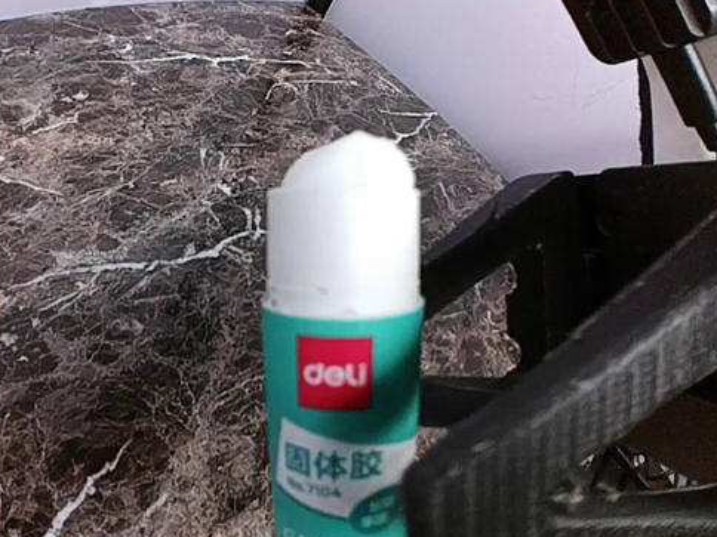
Check the photo: how much farther is the surface at (92, 228) than the surface at (95, 409)? I need it in cm. Roughly is fine.
Answer:
7 centimeters.
Check the photo: how much farther is the surface at (168, 336) than the surface at (34, 375)? I need it in cm. Roughly is fine.
Answer:
6 centimeters.
Check the photo: how much farther is the surface at (99, 22) than the surface at (51, 191)? I need it in cm. Roughly is fine.
Answer:
15 centimeters.
How far are the surface at (51, 191) and the surface at (9, 40) from each other? I need it in cm. Roughly is fine.
Answer:
23 centimeters.
Can you estimate how far the surface at (34, 375) is from the surface at (95, 409)? I need it in cm. Roughly is fine.
Answer:
4 centimeters.
Is the surface at (9, 40) less than 60 centimeters from the camera?
Answer:
Yes.
